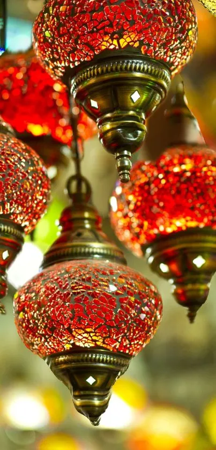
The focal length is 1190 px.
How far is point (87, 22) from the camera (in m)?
1.179
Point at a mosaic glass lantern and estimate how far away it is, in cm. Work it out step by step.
Position in the image: (87, 309)
Endpoints: (82, 178), (93, 423)
Size in the image = sqrt((93 - 82)^2 + (423 - 178)^2) = 245 px
Real size ≈ 27.6 cm
Depth = focal length * real size / size in the image = 1190 * 27.6 / 245 = 134.1 cm
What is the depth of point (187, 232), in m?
1.471
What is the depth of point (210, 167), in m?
1.469
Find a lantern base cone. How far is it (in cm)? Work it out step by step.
Position in the image: (121, 100)
Endpoints: (121, 50), (121, 182)
Size in the image = 182 - 50 = 132 px
Real size ≈ 13.4 cm
Depth = focal length * real size / size in the image = 1190 * 13.4 / 132 = 120.8 cm
